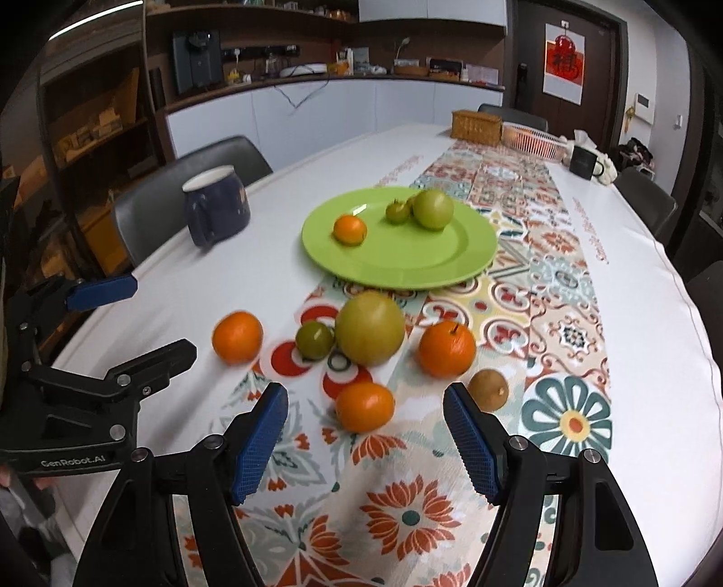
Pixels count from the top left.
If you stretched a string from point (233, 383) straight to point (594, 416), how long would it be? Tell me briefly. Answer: Roughly 28.8cm in a straight line.
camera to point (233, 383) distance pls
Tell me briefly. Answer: Its depth is about 19.3cm.
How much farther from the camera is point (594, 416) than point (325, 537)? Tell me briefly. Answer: Around 3.4cm deeper.
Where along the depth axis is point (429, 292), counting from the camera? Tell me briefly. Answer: The camera is 25.3cm from point (429, 292).
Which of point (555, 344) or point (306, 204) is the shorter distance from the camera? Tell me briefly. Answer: Point (555, 344) is nearer.
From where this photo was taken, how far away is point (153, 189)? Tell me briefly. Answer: 35.6cm, roughly.
